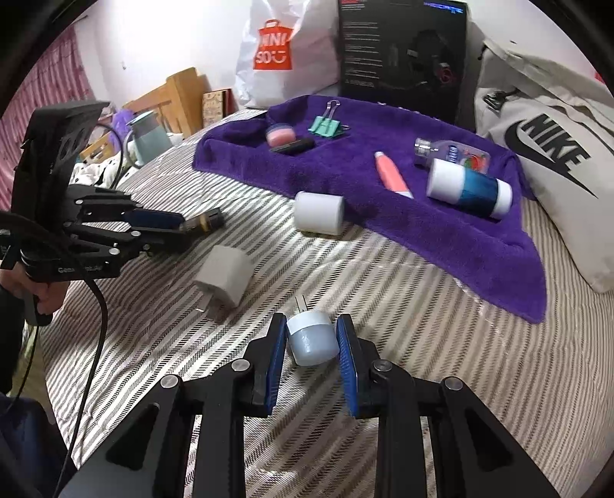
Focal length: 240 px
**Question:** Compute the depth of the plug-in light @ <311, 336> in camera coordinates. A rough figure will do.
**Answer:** 10 cm

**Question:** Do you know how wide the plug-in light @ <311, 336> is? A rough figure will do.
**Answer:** 2 cm

